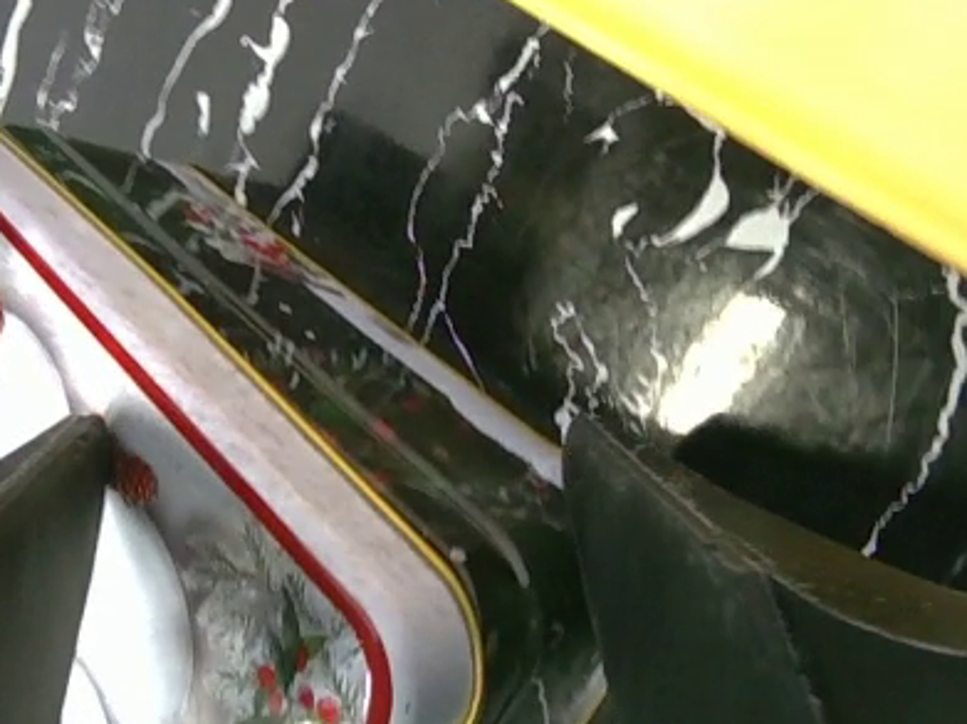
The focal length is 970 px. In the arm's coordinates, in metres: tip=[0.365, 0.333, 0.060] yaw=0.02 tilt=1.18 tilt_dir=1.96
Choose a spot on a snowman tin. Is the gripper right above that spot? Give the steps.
Snowman tin: at (337, 675)
Spot straight below the gripper: (332, 440)
Gap right in the picture ≈ 0.018 m
Gap up in the picture ≈ -0.029 m
Picture right, in the arm's axes = (cos(yaw), sin(yaw)) = (cos(0.02), sin(0.02)) = (1.000, 0.020)
Picture up, in the arm's axes = (-sin(yaw), cos(yaw)) = (-0.020, 1.000)
Move = gap right * picture right + gap up * picture up = 0.018 * (1.000, 0.020) + (-0.029) * (-0.020, 1.000) = (0.019, -0.029) m
New position = tip + move = (0.365, 0.333) + (0.019, -0.029) = (0.384, 0.304) m
Distance to move = sqrt(0.019^2 + (-0.029)^2) = 0.035 m
Lined up (within 0.02 m)? 0.035 >= 0.02, so no
